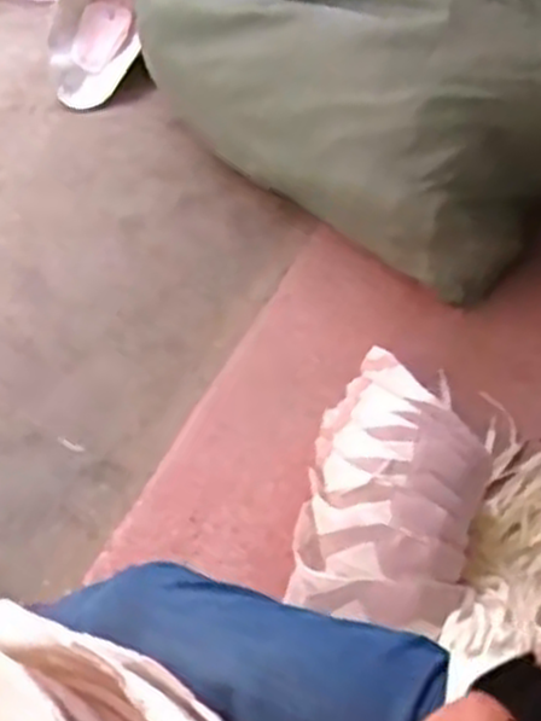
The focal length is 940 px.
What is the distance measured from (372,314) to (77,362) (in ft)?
1.31

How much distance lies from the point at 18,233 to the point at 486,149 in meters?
0.71

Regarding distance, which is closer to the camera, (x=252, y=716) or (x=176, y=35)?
(x=252, y=716)

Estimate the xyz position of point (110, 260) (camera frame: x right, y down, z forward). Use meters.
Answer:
(-0.244, -0.153, 1.419)

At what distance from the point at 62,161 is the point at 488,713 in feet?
4.38

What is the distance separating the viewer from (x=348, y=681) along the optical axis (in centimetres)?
50.0

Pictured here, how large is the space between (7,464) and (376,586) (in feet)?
1.59

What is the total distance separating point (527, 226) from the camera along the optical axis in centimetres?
125.4

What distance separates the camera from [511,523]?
1062 mm

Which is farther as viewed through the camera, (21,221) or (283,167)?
(21,221)

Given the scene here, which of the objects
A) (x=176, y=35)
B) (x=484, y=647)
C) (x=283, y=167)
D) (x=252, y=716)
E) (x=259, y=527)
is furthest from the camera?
(x=176, y=35)

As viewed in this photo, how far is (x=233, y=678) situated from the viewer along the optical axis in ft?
1.64

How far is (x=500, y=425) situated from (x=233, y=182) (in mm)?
547

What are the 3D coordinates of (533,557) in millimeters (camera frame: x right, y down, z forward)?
(278, 208, 1018)

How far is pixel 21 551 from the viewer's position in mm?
1071

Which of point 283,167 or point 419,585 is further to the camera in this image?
point 283,167

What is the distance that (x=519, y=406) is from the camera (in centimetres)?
119.5

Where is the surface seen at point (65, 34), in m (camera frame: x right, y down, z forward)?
(-0.362, -0.576, 1.620)

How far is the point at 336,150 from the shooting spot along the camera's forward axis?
1.15 meters

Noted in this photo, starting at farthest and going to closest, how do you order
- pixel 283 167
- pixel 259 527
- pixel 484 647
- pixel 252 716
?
pixel 283 167 > pixel 259 527 > pixel 484 647 > pixel 252 716

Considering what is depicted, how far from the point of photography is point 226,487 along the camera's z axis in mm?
1106

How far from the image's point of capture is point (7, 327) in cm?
126.6

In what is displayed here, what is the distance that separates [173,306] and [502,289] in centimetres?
45.1
